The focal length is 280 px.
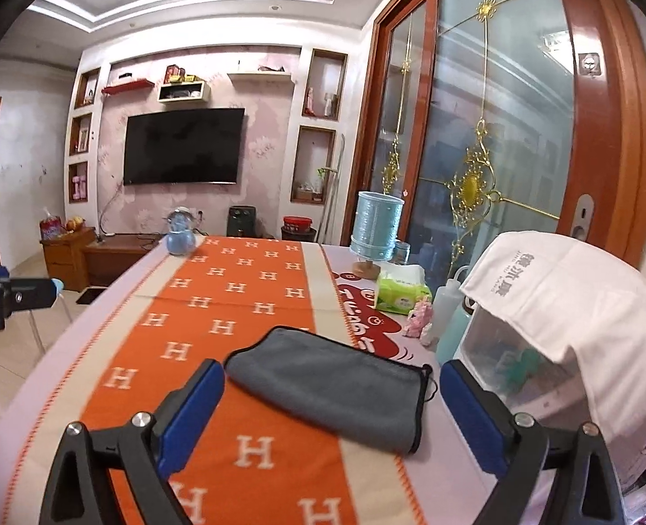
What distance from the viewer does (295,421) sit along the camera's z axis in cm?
32.2

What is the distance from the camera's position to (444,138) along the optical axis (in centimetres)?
73.6

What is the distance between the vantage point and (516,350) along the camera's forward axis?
284mm

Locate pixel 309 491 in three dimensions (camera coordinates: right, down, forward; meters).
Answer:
(-0.018, 0.250, 0.225)

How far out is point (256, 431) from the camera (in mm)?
297

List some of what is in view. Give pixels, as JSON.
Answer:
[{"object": "white cloth", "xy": [569, 315]}]

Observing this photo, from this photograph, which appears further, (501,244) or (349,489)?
(501,244)

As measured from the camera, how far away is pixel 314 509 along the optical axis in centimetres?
20.2

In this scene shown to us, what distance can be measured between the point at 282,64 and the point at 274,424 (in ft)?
7.832

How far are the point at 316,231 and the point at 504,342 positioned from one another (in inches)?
76.98

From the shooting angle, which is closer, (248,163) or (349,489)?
(349,489)

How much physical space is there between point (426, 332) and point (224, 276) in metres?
0.524

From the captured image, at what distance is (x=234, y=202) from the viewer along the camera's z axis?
7.184ft

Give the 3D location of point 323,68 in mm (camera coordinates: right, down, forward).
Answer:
(-11, -1629, 1877)

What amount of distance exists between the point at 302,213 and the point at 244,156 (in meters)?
0.683

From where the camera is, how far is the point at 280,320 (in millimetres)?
551

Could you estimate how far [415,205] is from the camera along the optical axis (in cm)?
93.1

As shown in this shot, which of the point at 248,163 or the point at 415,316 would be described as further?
the point at 248,163
